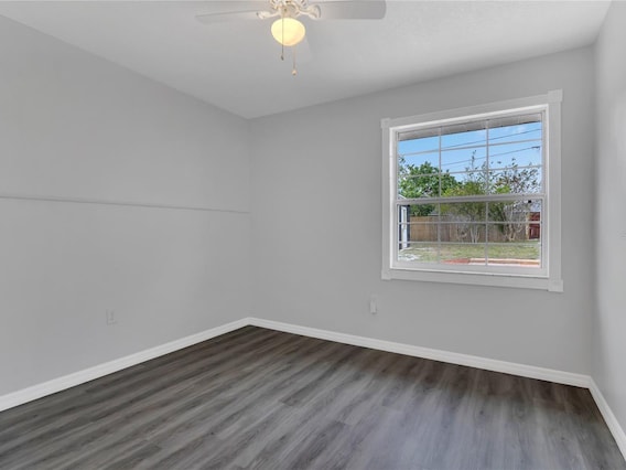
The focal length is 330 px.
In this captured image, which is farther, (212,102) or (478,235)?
(212,102)

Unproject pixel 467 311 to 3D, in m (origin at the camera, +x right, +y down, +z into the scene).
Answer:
(1.39, 0.69, 2.99)

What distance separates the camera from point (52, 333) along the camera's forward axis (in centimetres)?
242

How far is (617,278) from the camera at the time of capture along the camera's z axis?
1.97m

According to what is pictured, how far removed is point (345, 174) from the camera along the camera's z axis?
142 inches

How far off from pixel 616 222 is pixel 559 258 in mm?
719

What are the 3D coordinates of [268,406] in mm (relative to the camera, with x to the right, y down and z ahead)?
(-311, 1191, 2289)

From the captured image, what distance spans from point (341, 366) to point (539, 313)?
170cm

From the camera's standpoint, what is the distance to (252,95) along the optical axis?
3.49 metres

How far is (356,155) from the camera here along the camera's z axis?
139 inches

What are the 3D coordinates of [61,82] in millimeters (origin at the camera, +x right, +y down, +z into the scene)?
(-1915, -1160, 2482)

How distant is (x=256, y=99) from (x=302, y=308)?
242 centimetres

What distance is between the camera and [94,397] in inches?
93.0

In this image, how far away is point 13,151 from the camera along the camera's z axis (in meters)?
2.24

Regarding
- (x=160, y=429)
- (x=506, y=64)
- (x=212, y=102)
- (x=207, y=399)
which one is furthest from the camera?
(x=212, y=102)

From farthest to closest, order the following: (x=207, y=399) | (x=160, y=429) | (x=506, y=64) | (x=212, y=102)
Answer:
1. (x=212, y=102)
2. (x=506, y=64)
3. (x=207, y=399)
4. (x=160, y=429)

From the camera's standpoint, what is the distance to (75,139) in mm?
2561

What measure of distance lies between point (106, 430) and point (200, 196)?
229 centimetres

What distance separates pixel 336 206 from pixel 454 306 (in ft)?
5.08

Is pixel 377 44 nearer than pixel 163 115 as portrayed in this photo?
Yes

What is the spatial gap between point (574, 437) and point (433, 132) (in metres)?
2.56

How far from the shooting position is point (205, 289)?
3.68 meters
